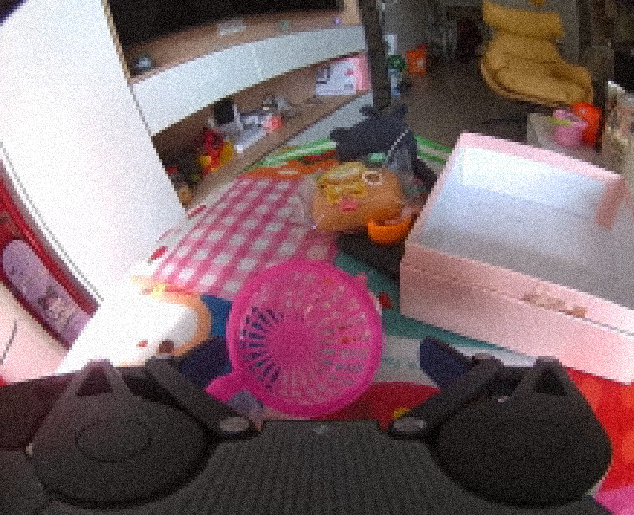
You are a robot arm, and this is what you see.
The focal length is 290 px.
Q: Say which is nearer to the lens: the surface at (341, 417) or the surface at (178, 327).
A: the surface at (341, 417)
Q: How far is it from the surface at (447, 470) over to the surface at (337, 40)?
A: about 1.999 metres
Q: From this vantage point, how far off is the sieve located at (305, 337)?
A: about 0.133 metres
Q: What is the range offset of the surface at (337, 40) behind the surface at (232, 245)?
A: about 1.124 metres
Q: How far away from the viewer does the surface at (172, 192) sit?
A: about 0.910 metres
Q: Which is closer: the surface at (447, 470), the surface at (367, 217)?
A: the surface at (447, 470)
